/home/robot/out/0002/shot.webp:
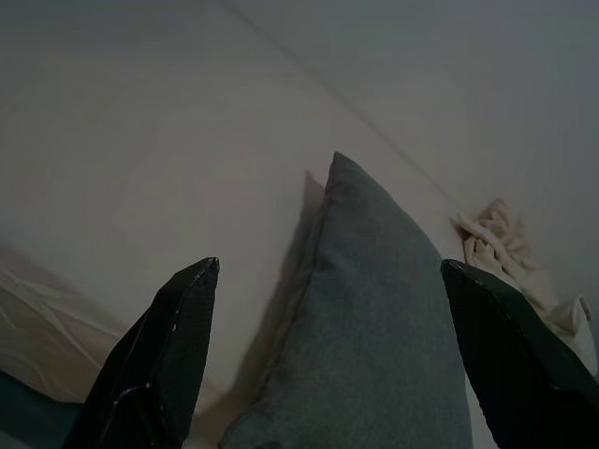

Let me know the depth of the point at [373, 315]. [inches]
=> Around 13.6 in.
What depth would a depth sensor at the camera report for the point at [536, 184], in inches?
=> Around 36.3 in.
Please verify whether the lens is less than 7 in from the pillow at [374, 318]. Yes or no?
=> No.
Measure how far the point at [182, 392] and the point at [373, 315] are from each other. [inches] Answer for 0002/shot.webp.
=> Around 11.3 in.
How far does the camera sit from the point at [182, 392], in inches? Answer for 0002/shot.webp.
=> Around 3.1 in.
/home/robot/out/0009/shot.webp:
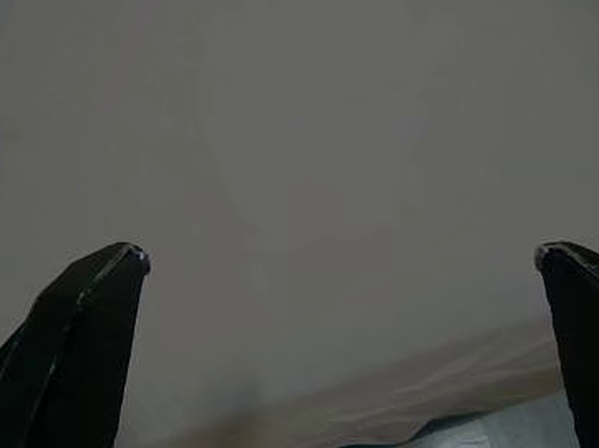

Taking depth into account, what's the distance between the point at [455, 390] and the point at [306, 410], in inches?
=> Around 2.9 in.
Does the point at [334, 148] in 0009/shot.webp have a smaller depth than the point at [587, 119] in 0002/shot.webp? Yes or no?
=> Yes.
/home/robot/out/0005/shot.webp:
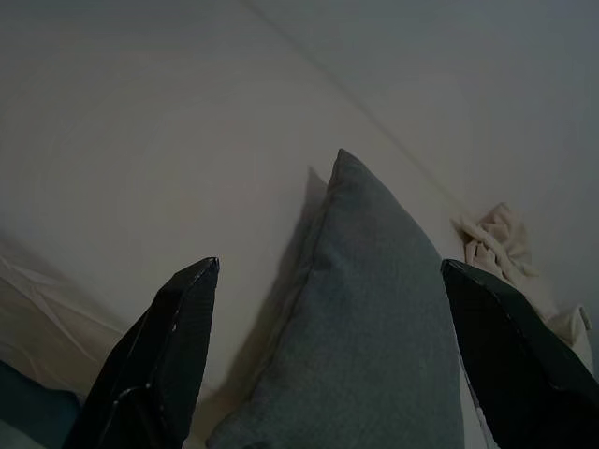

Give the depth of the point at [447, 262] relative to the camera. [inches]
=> Around 4.2 in.
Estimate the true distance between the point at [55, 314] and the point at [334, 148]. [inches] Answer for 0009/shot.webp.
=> Around 11.5 in.
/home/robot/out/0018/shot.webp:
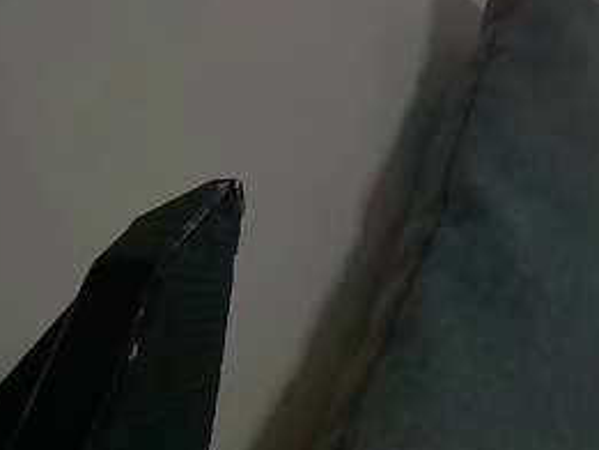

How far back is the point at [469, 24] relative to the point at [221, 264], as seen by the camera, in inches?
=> Around 18.3 in.
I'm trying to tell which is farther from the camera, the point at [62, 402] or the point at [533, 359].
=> The point at [533, 359].
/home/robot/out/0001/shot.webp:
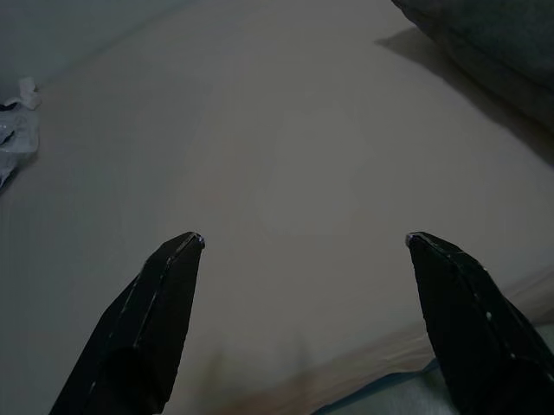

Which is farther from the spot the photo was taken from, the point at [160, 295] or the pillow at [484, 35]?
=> The pillow at [484, 35].
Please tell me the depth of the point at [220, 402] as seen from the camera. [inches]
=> Around 12.8 in.
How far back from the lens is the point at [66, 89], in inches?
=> Around 32.1 in.
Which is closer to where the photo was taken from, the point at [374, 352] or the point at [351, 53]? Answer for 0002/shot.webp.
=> The point at [374, 352].
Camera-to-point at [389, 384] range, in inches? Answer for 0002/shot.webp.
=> Around 12.3 in.
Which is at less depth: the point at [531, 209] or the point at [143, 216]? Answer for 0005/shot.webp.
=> The point at [143, 216].
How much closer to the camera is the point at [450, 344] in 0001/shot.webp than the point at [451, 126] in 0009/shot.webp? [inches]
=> 11.3 in.
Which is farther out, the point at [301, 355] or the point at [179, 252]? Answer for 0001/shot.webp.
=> The point at [301, 355].
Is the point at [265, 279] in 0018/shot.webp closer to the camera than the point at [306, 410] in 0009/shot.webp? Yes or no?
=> No.
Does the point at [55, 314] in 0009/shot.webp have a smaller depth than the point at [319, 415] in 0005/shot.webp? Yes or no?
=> Yes.
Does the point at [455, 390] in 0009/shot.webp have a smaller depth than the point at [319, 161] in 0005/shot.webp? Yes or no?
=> Yes.
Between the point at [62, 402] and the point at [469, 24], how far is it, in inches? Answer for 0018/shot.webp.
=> Around 20.8 in.
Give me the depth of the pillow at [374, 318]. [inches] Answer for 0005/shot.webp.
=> Around 13.5 in.
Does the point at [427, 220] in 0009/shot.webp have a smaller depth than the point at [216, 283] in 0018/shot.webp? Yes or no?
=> No.
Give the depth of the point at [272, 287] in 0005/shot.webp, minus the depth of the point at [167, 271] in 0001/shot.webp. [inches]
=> 13.3 in.
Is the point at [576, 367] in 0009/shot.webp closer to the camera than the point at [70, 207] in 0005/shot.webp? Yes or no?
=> Yes.
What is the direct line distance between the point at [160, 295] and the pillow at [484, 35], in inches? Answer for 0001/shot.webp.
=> Around 16.6 in.
